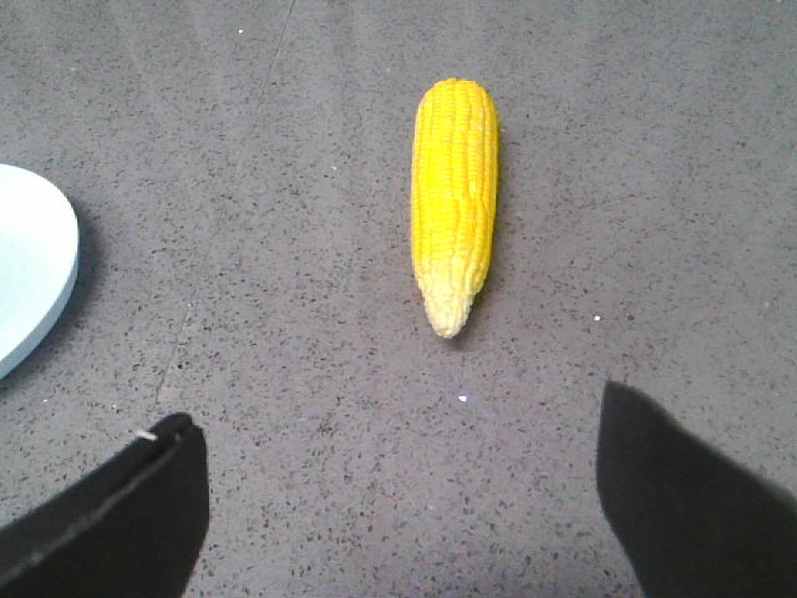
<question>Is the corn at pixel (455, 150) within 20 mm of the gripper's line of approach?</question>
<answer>no</answer>
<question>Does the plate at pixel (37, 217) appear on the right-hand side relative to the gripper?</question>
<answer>no</answer>
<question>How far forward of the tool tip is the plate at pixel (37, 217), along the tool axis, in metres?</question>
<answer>0.258 m</answer>
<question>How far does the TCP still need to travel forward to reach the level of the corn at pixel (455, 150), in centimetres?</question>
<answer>25.0 cm</answer>
